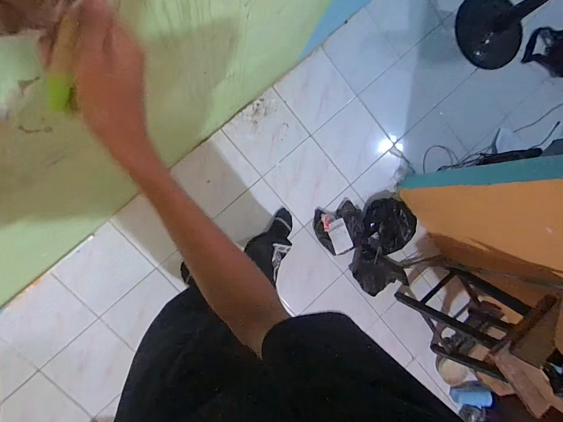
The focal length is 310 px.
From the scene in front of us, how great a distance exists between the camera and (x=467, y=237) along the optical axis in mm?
1277

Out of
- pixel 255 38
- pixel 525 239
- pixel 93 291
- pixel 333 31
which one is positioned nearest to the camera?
pixel 255 38

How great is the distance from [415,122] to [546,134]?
0.803 meters

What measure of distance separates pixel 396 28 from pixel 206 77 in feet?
3.910

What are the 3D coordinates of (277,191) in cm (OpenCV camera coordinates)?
(-1.9, -8.8, 138.9)

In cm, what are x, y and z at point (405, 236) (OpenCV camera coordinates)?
(57.5, 11.8, 142.4)

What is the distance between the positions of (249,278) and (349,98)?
1.279m

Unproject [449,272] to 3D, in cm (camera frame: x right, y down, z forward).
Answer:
(77.1, 28.5, 141.2)

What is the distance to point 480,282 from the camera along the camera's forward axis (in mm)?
1328

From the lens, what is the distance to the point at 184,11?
0.453m

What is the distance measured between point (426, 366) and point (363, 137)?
1171 millimetres

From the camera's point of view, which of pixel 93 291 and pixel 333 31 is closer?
pixel 93 291

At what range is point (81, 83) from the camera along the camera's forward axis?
235 mm

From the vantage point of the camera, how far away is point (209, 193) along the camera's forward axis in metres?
1.313

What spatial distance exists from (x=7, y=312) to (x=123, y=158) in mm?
1329

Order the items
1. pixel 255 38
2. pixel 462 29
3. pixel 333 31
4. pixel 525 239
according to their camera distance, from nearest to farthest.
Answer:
pixel 255 38
pixel 525 239
pixel 333 31
pixel 462 29

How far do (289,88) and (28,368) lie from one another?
5.172 feet

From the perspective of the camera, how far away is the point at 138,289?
130.8cm

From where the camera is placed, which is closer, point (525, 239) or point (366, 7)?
point (525, 239)

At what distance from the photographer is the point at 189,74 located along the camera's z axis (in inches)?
25.76

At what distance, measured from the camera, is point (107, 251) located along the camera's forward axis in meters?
1.271

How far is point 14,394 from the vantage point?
1.197 metres

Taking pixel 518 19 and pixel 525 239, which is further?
pixel 518 19
